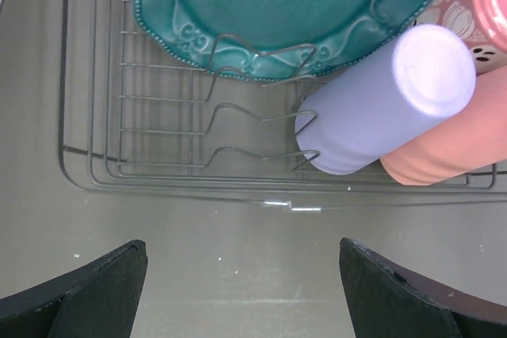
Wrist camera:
Which way should the camera turn, left or right, for the teal scalloped plate at <347, 30> to leave the frame before whatever is at the centre of the current view does? Answer: Left
To centre the dish rack at <168, 128> in the photo, should the camera be panned left or right? Answer: Left
